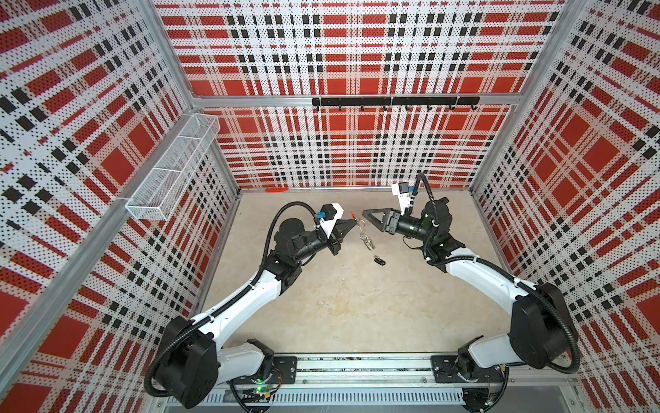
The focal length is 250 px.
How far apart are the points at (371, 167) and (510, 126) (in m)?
0.58
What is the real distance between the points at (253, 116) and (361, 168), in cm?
52.3
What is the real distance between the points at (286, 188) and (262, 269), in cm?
76.8
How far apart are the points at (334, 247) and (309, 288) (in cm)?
34.9
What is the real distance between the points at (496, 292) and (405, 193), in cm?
31.7
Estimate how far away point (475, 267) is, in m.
0.54
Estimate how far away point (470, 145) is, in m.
1.10
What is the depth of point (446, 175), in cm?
123.5
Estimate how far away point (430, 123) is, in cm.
102.6
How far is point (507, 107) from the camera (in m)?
0.96
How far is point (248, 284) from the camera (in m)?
0.53
